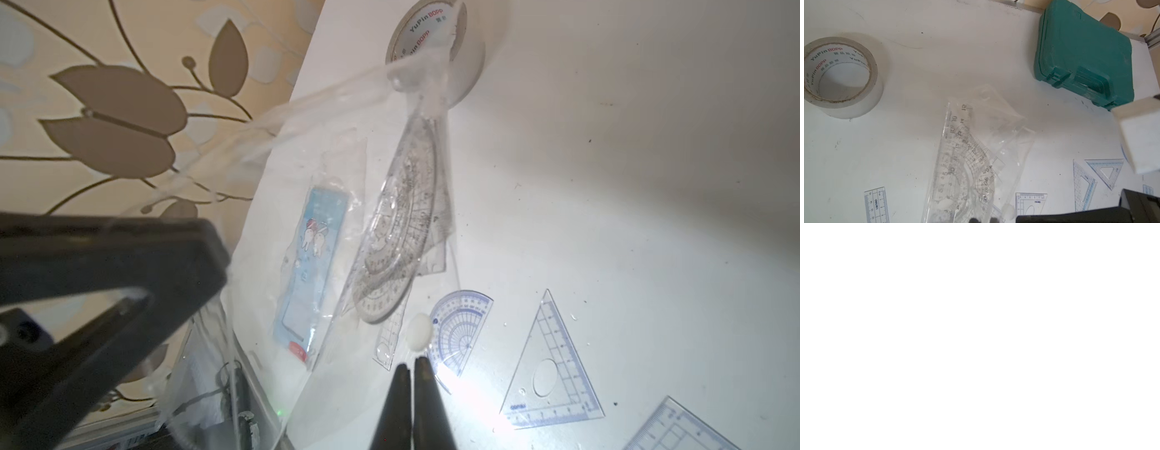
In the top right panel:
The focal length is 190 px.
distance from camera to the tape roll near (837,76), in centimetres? 29.5
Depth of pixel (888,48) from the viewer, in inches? 13.1
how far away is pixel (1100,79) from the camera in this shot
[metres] 0.418
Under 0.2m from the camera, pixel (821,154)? Nope
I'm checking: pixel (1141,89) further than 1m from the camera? Nope
